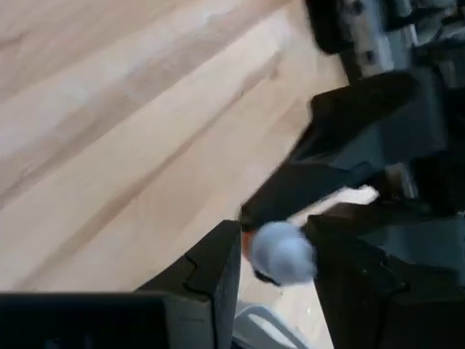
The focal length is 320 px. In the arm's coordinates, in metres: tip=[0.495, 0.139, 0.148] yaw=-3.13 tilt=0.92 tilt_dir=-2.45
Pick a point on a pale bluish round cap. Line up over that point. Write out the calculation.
Pale bluish round cap: at (283, 252)
Going straight down, the gripper lands at: (274, 226)
Error right in the picture: about -0.011 m (as if seen from straight overhead; perspective puts the point's pixel right of the landing spot)
Error up in the picture: about -0.007 m
Picture right, in the arm's axes = (cos(yaw), sin(yaw)) = (cos(-3.13), sin(-3.13)) = (-1.000, -0.012)
Picture up, in the arm's axes = (-sin(yaw), cos(yaw)) = (0.012, -1.000)
Move = error right * picture right + error up * picture up = -0.011 * (-1.000, -0.012) + (-0.007) * (0.012, -1.000) = (0.011, 0.007) m
New position = tip + move = (0.495, 0.139) + (0.011, 0.007) = (0.506, 0.146) m
Length of the move = sqrt(0.011^2 + 0.007^2) = 0.013 m
Lined up before moving (within 0.02 m)? 0.013 < 0.02, so yes
